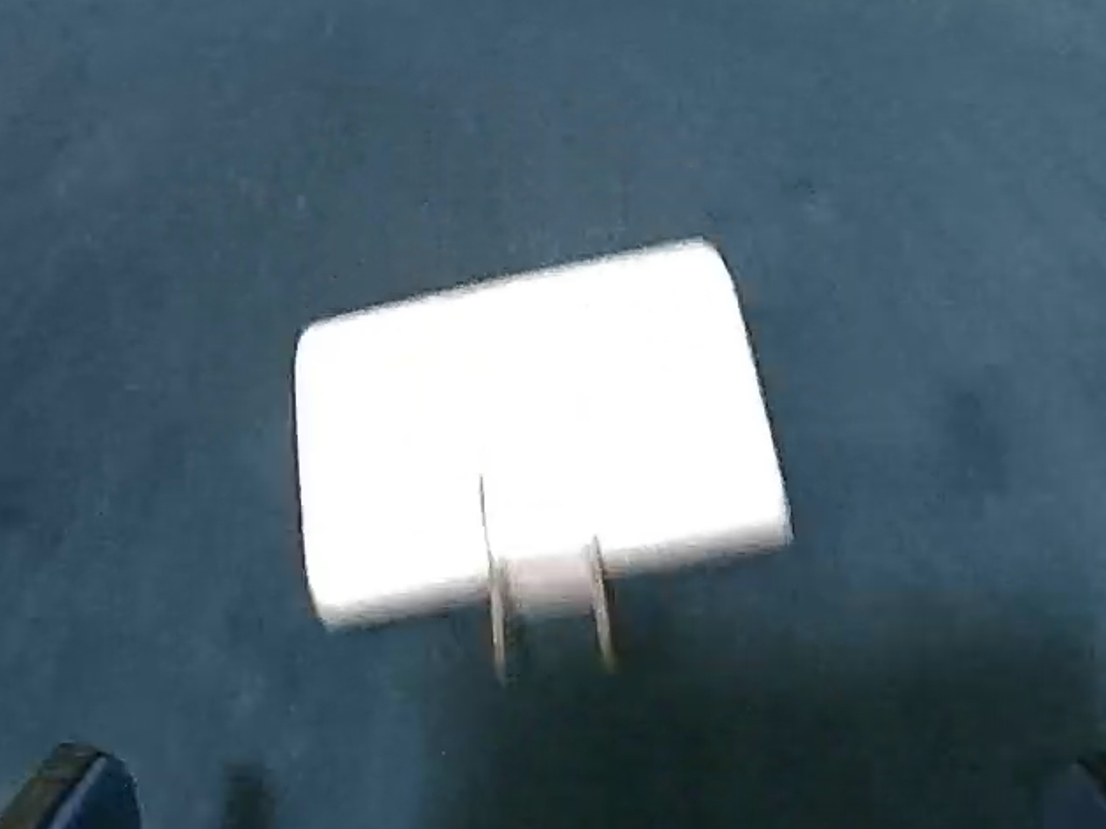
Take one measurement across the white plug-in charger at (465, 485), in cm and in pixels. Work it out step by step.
Real size ≈ 6.7 cm
Opposite edges: (300, 519), (770, 425)
Size in the image = √((770 - 300)² + (519 - 425)²) = 479 px
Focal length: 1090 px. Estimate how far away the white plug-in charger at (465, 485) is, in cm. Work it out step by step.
Distance = focal length · real size / size in the image = 1090 · 6.7 / 479 = 15.2 cm
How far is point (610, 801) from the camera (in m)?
0.14
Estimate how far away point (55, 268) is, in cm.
18.6
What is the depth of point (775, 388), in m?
0.15
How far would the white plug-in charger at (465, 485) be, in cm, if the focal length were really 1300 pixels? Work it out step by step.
Distance = focal length · real size / size in the image = 1300 · 6.7 / 479 = 18.2 cm
